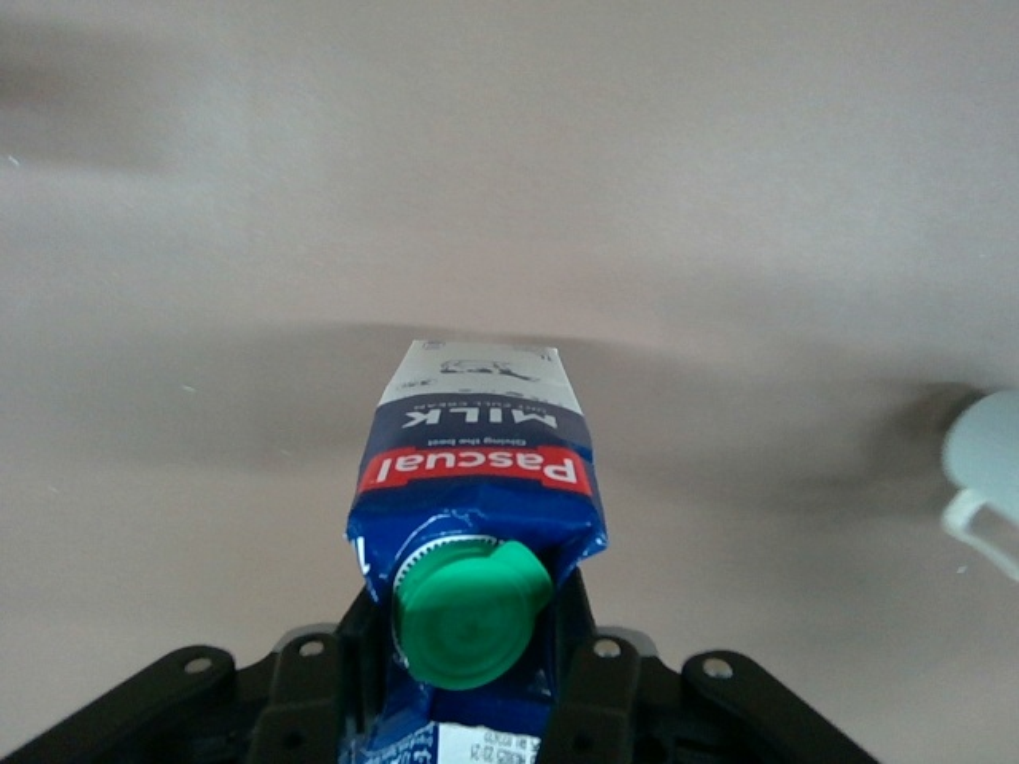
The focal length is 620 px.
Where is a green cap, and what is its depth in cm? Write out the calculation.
Location: (472, 597)
Opposite edges: (473, 538), (473, 686)
Size in the image = 686 − 538 = 148 px
True size ≈ 3.2 cm
Depth = focal length × true size ÷ size in the image = 620 × 3.2 ÷ 148 = 13.4 cm
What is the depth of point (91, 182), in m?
0.36
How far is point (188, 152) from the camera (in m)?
0.36
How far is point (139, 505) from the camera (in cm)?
41.8
